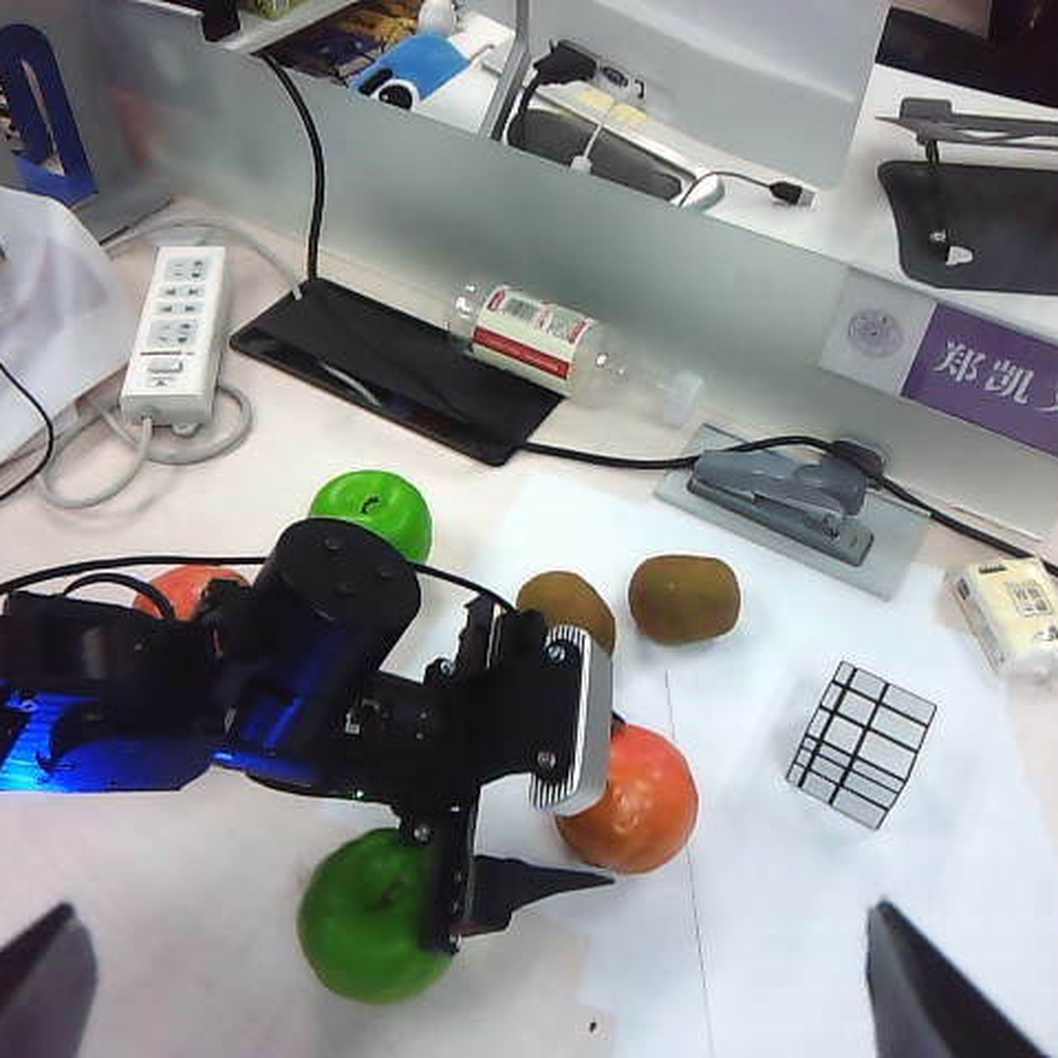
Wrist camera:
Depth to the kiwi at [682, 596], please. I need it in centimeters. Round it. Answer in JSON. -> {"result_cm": 62}
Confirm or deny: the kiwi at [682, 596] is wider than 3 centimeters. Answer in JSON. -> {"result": true}
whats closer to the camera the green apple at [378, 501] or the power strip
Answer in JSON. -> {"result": "green apple"}
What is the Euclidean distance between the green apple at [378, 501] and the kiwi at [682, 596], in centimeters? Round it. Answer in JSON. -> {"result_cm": 20}
